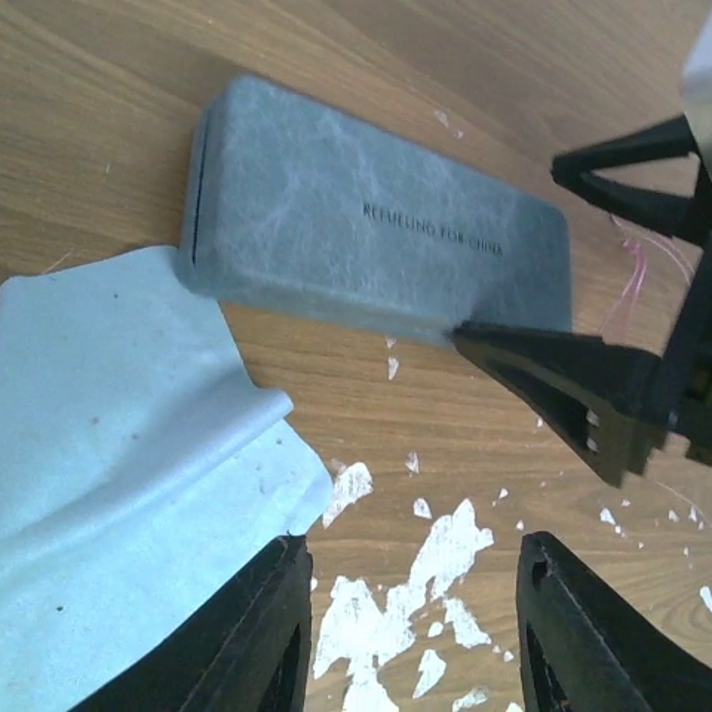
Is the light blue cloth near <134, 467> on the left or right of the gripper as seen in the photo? For the light blue cloth near <134, 467>, it's left.
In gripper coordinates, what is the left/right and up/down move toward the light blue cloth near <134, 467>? Shift 7.8 centimeters to the left and 2.5 centimeters down.
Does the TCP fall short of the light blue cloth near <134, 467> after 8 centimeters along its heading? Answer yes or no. no
